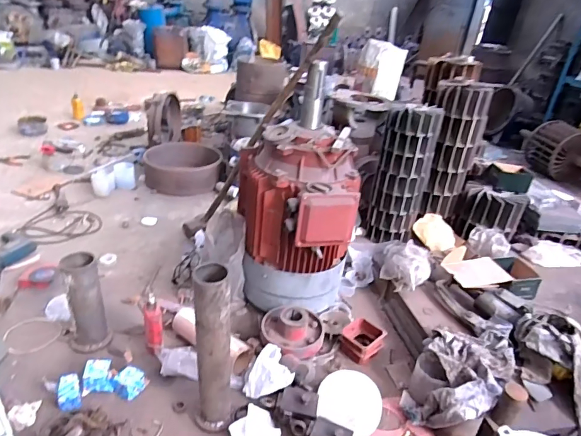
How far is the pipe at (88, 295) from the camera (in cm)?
120.3
